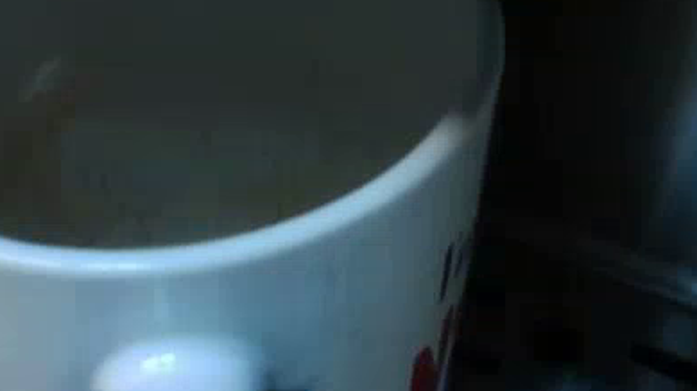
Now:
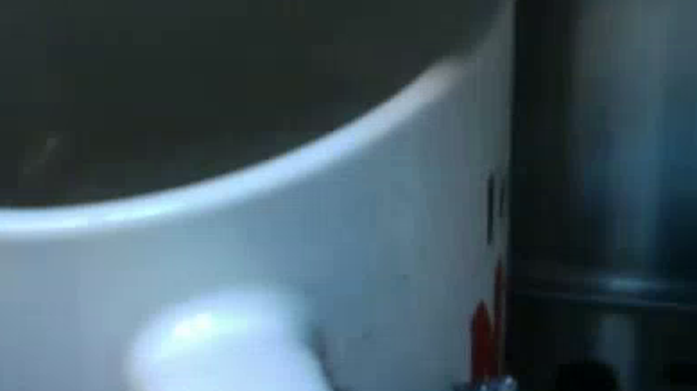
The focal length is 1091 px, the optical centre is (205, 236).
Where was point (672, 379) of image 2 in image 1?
[632, 357]
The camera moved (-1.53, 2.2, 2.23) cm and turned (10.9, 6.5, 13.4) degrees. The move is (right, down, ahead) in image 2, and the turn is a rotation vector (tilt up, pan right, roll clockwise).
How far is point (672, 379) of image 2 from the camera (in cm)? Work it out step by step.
In image 1: (632, 357)
Lens distortion: small
With the camera's turn undone = (632, 357) rotated by (-10.9, -6.5, -13.4) degrees = (546, 474)
Shift in x = 546 - 672 = -126 px
Pixels from centre = 546 - 205 = 341 px
Depth = (focal length * move right - pixels from centre * move ahead) / shift = (1091 * (-1.53) - 341 * 2.23) / (-126) = (-1669.23 - 760.43) / (-126) = -2429.66 / (-126) = 19.3 cm
